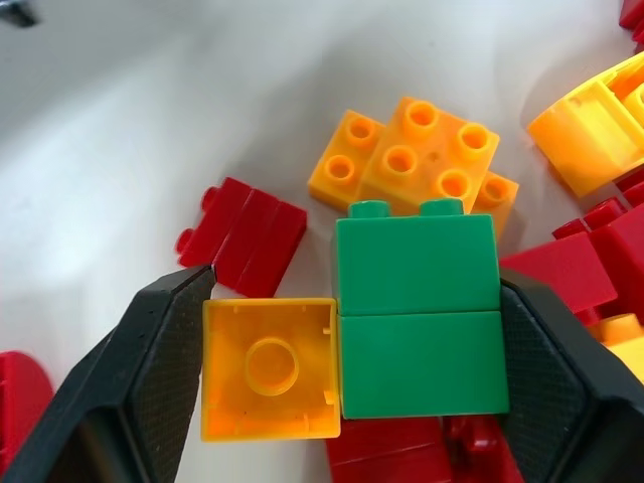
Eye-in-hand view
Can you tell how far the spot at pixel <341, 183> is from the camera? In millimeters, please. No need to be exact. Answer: Estimated at 127 mm.
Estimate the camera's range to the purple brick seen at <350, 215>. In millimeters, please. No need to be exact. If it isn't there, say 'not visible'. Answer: not visible
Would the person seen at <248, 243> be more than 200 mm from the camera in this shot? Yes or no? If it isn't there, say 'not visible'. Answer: not visible
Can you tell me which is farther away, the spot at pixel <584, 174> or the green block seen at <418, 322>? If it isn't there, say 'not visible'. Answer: I'd go with the spot at pixel <584, 174>.
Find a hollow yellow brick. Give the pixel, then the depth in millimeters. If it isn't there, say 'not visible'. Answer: <267, 367>, 87 mm
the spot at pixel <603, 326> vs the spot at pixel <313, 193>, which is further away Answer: The spot at pixel <313, 193>.
